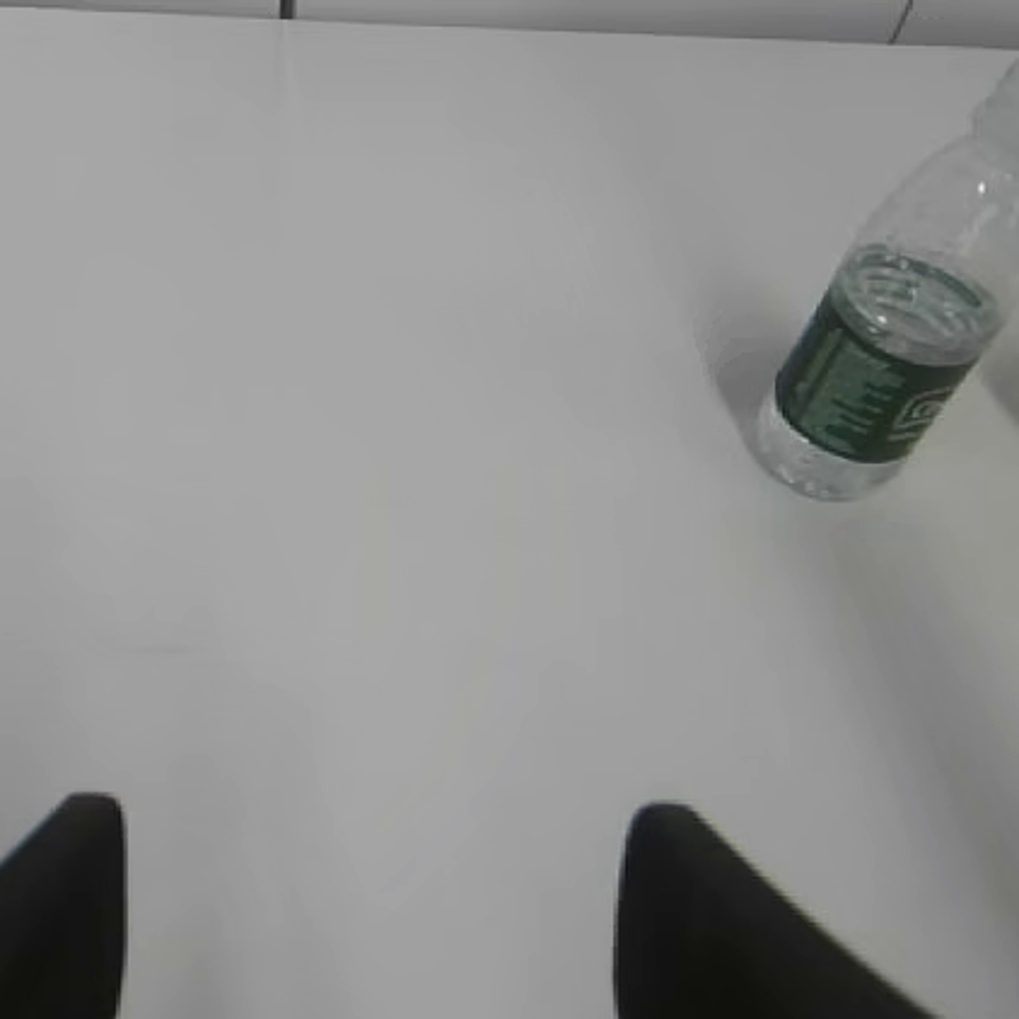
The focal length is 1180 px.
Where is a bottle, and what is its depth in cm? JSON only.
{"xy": [897, 303], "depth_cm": 41.8}
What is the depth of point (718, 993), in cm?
9.4
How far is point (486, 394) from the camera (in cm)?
49.4
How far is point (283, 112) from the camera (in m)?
0.61
